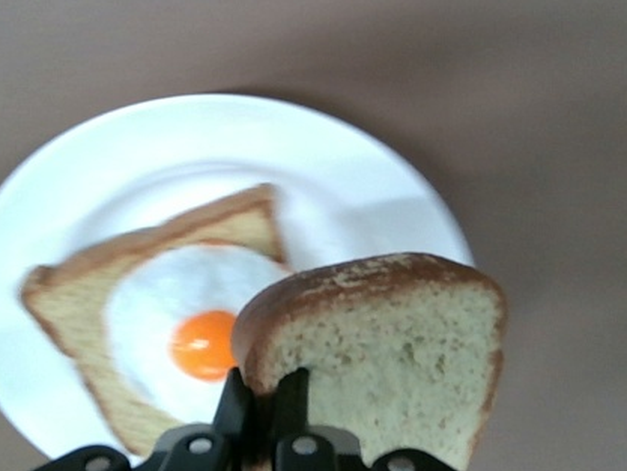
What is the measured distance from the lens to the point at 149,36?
0.773 ft

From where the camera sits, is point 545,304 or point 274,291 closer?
point 274,291

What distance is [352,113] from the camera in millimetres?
254

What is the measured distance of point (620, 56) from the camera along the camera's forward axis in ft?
0.809

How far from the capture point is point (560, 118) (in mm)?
258

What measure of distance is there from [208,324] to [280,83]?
0.352 feet

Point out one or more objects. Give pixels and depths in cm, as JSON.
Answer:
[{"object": "plate", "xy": [80, 190], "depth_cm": 24.1}]

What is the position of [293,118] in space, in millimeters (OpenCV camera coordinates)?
(-7, -45, 219)

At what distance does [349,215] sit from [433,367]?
87 millimetres

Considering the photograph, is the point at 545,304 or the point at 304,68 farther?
the point at 545,304

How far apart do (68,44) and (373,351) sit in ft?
0.579

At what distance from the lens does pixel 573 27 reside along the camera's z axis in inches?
9.46

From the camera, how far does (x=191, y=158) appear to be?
0.778 ft

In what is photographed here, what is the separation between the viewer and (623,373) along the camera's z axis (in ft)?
1.066

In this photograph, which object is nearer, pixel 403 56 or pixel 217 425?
pixel 217 425

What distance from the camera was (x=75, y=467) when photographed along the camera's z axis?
0.365 feet

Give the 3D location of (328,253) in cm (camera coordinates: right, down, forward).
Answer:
(0.7, 0.8, 27.3)

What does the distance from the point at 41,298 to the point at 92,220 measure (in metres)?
0.041
